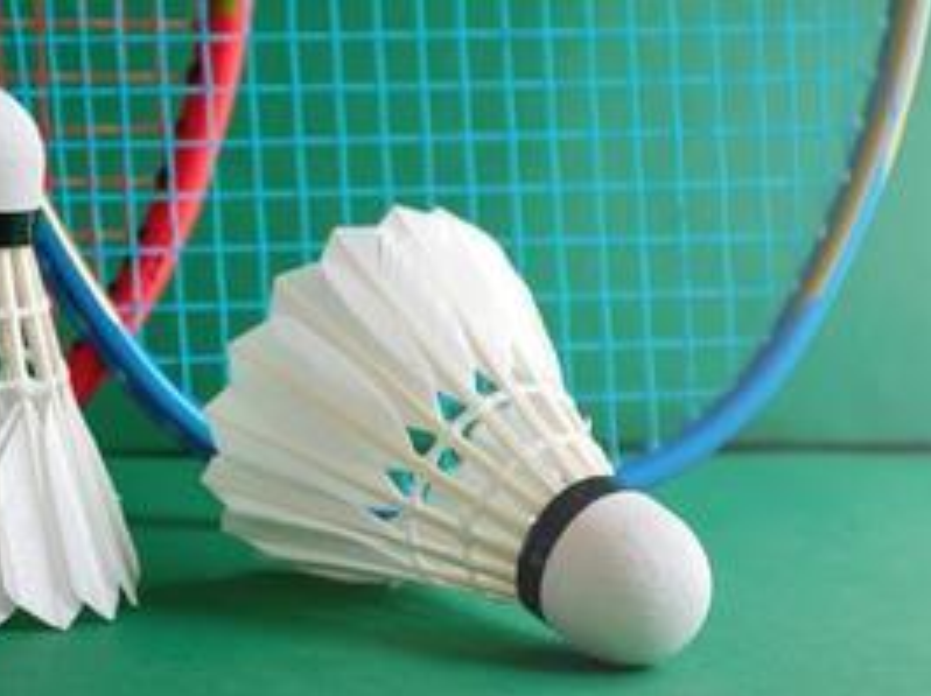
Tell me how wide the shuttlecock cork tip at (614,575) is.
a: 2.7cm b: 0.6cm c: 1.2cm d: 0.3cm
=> a: 2.7cm
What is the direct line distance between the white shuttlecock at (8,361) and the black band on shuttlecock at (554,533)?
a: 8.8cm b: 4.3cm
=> a: 8.8cm
